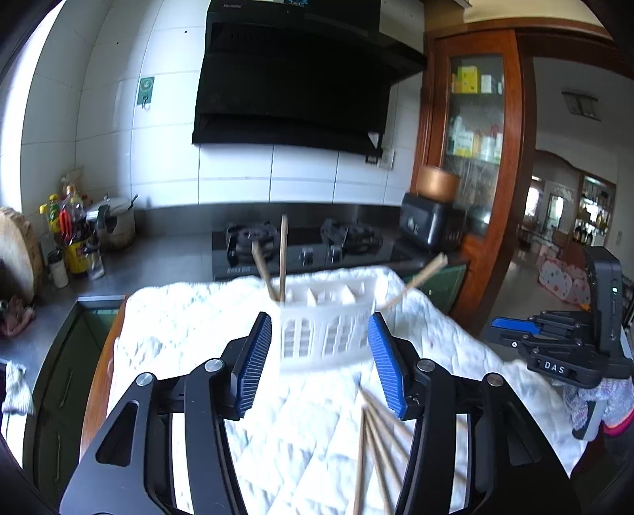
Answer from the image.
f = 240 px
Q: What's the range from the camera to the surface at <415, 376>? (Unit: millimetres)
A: The surface at <415, 376> sits about 73 millimetres away.
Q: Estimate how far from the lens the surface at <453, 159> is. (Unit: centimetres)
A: It's about 114.8 centimetres away.
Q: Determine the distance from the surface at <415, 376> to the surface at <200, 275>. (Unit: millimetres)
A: It comes to 695 millimetres.
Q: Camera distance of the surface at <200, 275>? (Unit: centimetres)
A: The depth is 65.4 centimetres.
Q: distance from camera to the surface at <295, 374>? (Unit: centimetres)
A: Roughly 35.5 centimetres from the viewpoint.
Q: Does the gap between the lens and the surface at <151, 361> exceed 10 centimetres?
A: yes
